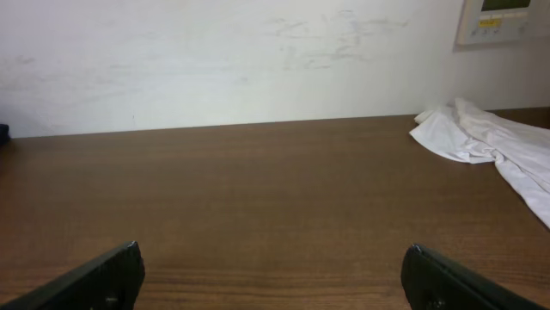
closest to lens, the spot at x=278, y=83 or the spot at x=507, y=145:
the spot at x=507, y=145
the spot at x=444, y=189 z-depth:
379mm
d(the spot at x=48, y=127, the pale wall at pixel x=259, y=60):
528mm
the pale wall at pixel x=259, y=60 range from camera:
574mm
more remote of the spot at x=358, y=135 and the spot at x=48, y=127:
the spot at x=48, y=127
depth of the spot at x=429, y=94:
569mm
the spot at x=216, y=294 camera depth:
272mm
